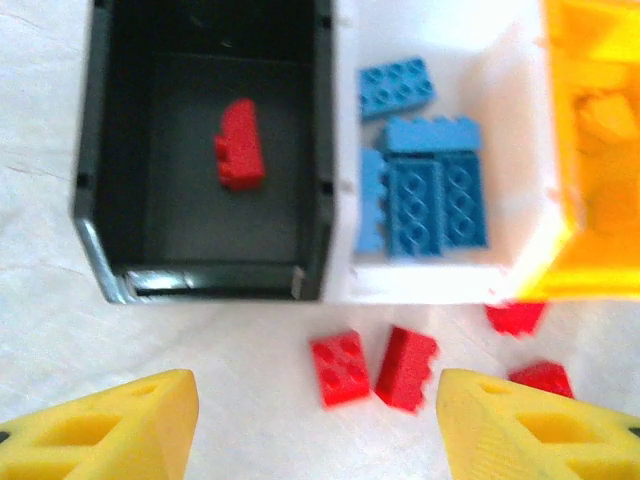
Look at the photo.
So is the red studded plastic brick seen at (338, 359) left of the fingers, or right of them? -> right
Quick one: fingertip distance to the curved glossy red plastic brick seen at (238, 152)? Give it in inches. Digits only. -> 6.8
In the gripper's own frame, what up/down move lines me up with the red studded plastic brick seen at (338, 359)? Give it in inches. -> down by 4.0
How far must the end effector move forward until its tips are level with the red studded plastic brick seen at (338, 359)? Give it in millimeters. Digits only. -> 120
